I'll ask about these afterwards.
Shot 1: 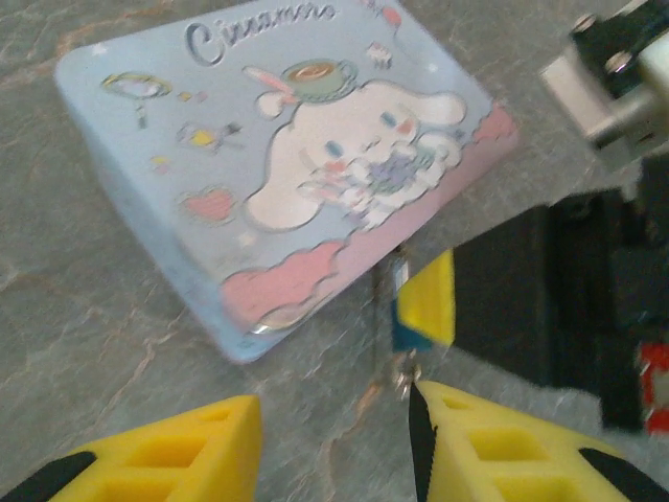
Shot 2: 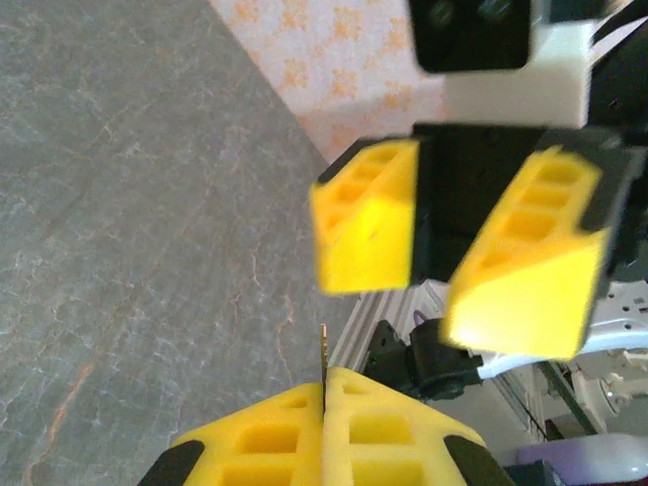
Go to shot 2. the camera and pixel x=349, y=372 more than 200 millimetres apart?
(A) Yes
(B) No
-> B
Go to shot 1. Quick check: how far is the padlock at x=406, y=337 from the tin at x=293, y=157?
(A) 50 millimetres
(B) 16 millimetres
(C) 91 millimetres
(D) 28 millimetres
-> C
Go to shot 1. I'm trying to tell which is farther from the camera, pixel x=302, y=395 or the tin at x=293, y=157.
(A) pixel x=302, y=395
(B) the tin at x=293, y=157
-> A
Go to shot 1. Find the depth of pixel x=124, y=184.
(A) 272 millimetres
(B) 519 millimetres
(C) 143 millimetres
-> C
